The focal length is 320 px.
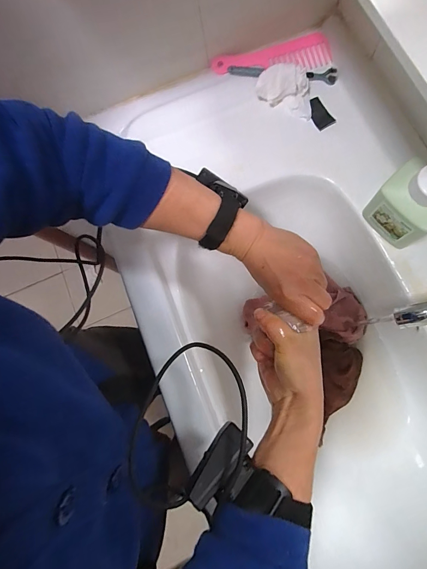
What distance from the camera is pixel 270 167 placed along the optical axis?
0.536m

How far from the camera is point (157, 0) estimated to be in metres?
0.429

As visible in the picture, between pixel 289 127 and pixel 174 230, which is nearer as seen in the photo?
pixel 174 230

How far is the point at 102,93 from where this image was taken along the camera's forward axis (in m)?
0.574

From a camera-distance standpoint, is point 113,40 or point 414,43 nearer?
point 414,43

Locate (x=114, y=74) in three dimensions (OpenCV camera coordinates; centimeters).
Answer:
(-16.3, -36.0, 54.5)

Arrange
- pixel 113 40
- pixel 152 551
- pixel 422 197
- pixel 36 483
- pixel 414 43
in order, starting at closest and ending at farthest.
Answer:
pixel 36 483
pixel 414 43
pixel 422 197
pixel 152 551
pixel 113 40

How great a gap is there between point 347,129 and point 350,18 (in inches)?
6.60

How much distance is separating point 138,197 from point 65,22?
0.341m

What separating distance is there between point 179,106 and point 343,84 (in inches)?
11.25

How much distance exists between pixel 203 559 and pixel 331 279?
0.451 m

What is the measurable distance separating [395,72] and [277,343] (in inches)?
17.64

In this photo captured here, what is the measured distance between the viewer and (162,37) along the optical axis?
0.491m

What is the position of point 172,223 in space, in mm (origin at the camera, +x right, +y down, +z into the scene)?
(-40, -68, 351)

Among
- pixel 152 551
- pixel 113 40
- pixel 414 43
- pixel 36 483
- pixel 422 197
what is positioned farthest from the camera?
pixel 113 40

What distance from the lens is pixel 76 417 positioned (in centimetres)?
27.4

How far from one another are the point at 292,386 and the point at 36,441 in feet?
0.766

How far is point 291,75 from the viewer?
48.0cm

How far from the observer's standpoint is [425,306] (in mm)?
354

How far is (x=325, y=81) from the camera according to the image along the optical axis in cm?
51.4

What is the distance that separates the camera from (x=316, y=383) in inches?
13.83

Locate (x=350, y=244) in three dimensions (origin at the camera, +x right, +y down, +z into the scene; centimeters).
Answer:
(25.3, -7.5, 55.2)

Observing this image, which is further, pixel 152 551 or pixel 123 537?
pixel 152 551
